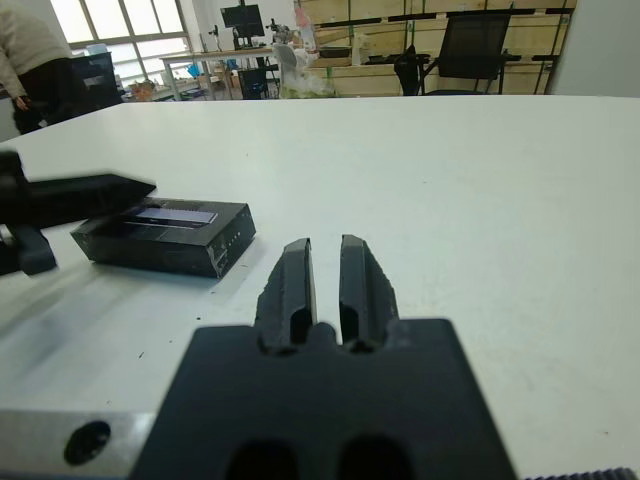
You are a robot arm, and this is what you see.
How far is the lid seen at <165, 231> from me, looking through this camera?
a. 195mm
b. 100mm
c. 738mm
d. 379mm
a
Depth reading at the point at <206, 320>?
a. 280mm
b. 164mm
b
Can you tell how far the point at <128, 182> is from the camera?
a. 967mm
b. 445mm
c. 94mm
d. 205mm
d
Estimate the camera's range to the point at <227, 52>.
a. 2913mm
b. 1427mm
a
